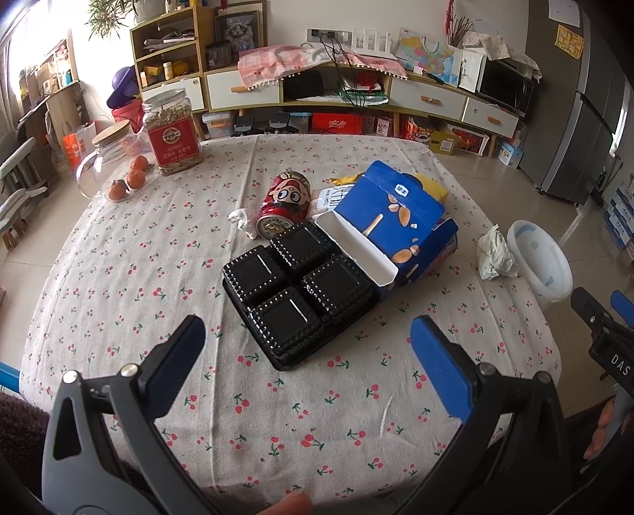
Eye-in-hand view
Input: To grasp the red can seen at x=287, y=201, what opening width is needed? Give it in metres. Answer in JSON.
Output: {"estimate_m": 0.054}
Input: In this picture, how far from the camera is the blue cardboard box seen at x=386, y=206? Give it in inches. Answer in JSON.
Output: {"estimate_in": 8.5}
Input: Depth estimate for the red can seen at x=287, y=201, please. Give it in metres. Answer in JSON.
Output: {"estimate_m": 0.270}
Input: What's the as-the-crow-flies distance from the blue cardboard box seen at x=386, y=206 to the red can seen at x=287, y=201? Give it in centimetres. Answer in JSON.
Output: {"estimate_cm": 11.1}
